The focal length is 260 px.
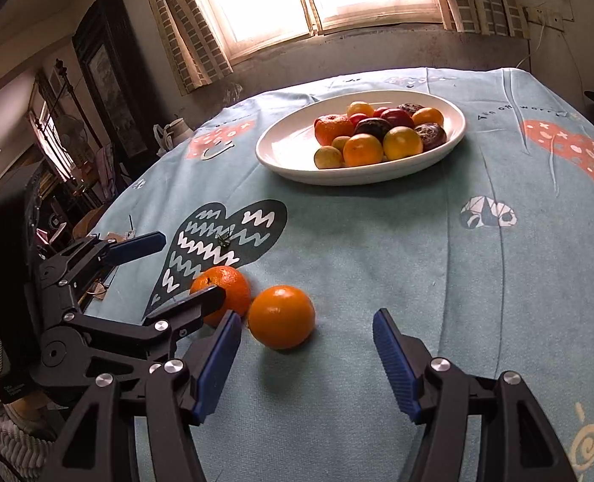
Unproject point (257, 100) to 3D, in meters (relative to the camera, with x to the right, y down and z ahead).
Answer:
(-0.116, -0.407, 0.676)

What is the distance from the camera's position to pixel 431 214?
184 mm

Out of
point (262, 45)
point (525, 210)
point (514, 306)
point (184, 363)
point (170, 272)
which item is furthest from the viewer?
point (262, 45)

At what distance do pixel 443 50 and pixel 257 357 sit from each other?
1.176 metres

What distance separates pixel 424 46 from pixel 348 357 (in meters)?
1.148

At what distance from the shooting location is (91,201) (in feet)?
7.681

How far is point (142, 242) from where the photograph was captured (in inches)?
7.47

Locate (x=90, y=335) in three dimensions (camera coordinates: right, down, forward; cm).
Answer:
(-10.5, 4.6, 9.5)

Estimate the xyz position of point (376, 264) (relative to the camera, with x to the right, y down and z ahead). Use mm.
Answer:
(53, 16, 169)

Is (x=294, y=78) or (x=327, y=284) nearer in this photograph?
(x=327, y=284)

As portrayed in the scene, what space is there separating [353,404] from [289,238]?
0.140 m

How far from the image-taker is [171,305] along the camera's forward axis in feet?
0.423

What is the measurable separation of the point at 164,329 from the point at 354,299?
0.111 meters

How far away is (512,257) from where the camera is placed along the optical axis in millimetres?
125

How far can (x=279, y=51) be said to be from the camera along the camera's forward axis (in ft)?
3.219

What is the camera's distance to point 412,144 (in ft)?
0.674

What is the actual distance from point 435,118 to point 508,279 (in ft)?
0.656

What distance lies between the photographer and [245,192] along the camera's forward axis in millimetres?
298

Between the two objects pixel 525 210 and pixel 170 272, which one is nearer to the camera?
pixel 525 210

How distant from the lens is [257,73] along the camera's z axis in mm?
1098

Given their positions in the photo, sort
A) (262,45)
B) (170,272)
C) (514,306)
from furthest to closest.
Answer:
1. (262,45)
2. (170,272)
3. (514,306)

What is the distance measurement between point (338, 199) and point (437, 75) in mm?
449

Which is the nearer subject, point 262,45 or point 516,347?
point 516,347
